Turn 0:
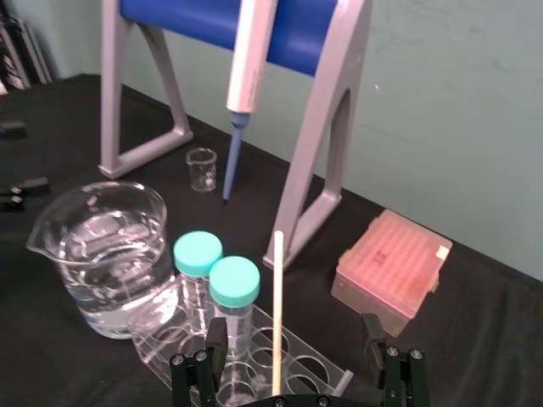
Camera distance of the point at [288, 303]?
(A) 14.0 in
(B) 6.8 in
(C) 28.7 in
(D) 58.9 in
A
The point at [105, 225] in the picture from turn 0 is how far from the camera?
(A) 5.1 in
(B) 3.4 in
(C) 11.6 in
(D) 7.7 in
C
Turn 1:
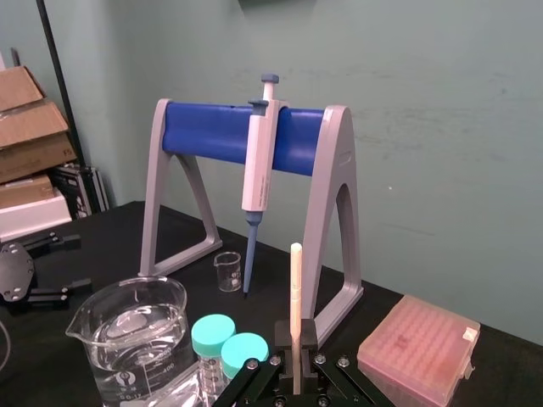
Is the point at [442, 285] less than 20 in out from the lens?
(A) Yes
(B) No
B
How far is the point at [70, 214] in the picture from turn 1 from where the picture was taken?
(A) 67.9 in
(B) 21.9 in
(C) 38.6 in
A
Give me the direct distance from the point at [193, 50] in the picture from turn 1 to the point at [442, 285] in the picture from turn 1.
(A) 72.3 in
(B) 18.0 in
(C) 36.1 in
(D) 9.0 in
C
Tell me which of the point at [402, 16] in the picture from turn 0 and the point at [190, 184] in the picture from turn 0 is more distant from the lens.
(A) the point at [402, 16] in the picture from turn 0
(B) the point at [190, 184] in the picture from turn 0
A
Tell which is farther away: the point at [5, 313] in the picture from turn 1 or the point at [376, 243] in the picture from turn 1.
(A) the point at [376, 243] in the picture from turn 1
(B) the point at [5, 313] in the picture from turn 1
A
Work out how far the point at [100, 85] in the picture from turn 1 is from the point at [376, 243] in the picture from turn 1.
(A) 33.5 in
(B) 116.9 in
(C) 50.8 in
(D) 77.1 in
C
